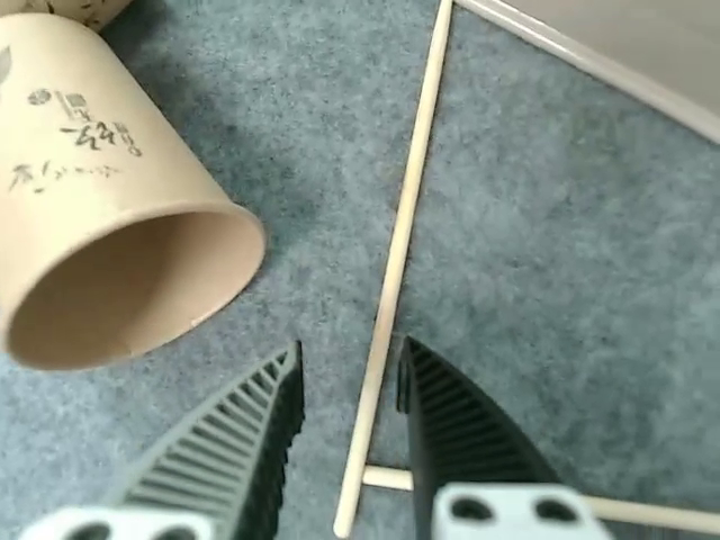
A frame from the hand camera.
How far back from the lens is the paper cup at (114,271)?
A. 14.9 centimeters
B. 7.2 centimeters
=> A
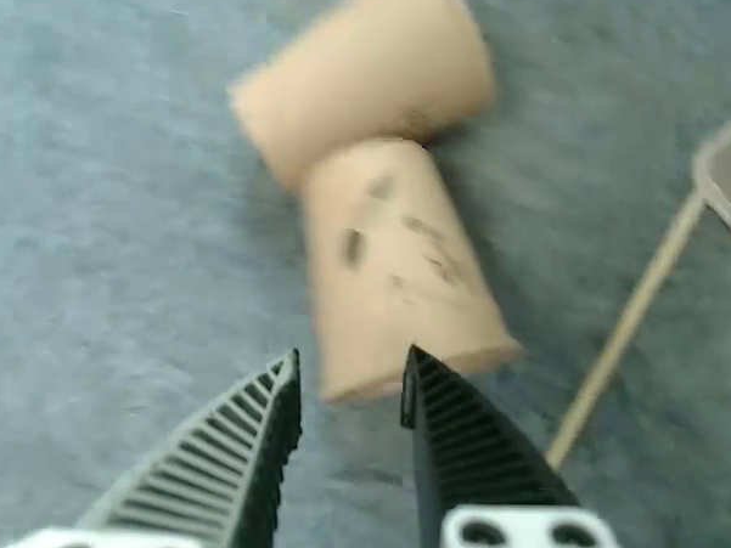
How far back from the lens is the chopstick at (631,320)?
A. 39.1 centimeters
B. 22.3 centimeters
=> B
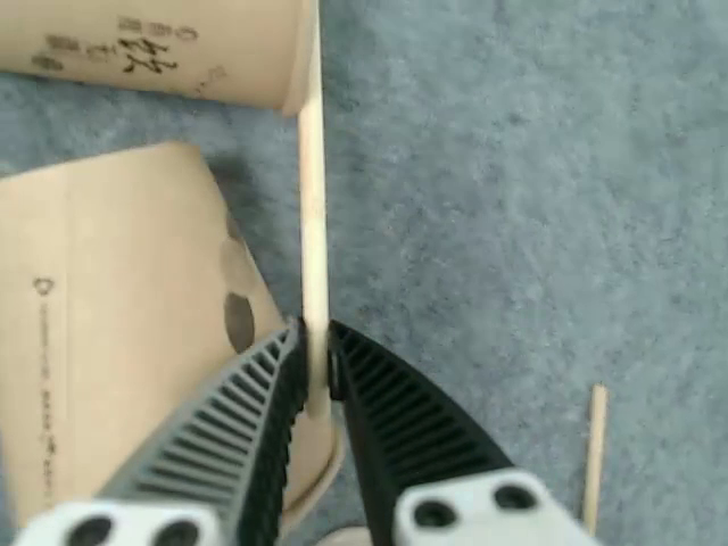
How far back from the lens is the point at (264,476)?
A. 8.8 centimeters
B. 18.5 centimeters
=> A
